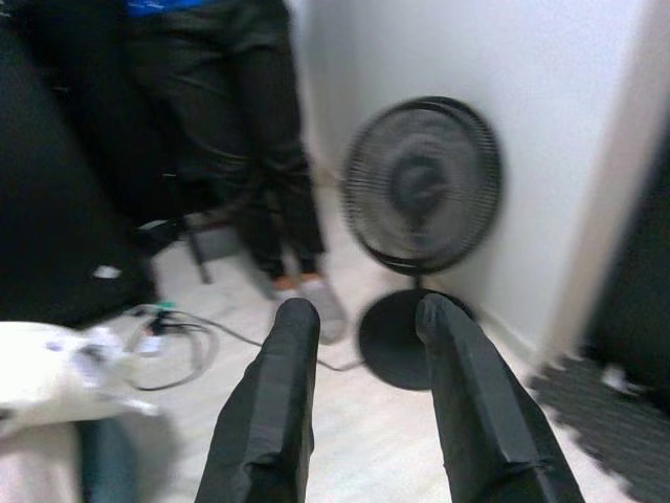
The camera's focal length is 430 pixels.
[request] Compute the depth of the point at 486,278 in camera coordinates.
[reply] It's roughly 103.2 cm from the lens.
[request] Range to the point at 255,420?
[reply] Approximately 6.4 cm.
[request] Tell which is farther away: the point at 255,220 or the point at 26,446.
[reply] The point at 255,220 lies farther out.
